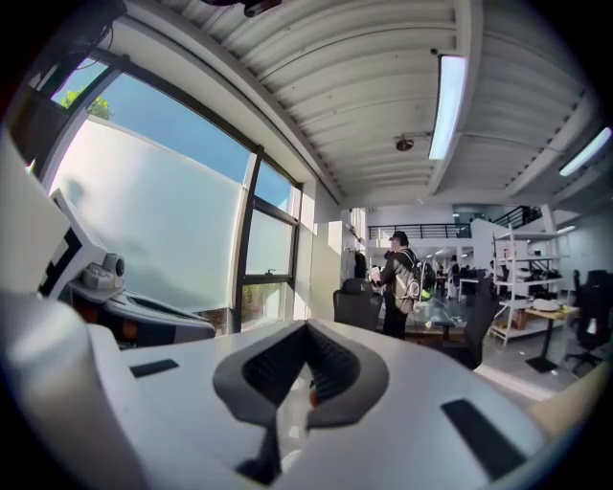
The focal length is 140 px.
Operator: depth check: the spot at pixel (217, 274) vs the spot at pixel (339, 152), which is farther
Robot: the spot at pixel (339, 152)
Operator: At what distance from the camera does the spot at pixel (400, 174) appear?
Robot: 2.03 metres
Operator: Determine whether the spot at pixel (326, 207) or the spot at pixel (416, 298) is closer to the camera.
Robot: the spot at pixel (416, 298)
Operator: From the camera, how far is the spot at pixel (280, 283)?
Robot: 1.99 metres
